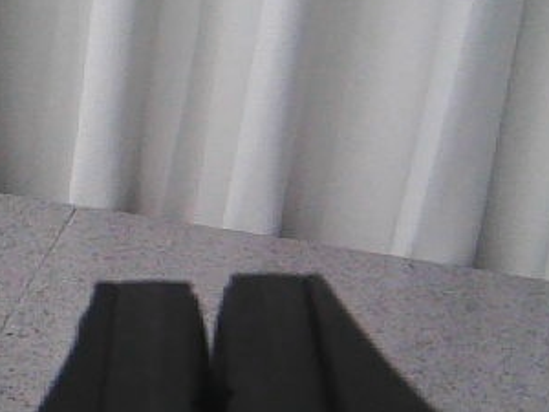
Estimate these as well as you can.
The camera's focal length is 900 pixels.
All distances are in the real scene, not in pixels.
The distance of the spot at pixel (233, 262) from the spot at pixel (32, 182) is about twenty centimetres.
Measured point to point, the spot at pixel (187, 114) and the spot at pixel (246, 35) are eight centimetres apart.
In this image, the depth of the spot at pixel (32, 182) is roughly seventy-six centimetres.
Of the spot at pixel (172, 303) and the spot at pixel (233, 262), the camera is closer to the spot at pixel (172, 303).
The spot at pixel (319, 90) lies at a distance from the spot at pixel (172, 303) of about sixty-five centimetres.
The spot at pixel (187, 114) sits seventy-four centimetres from the camera.
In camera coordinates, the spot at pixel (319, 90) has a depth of seventy-four centimetres.
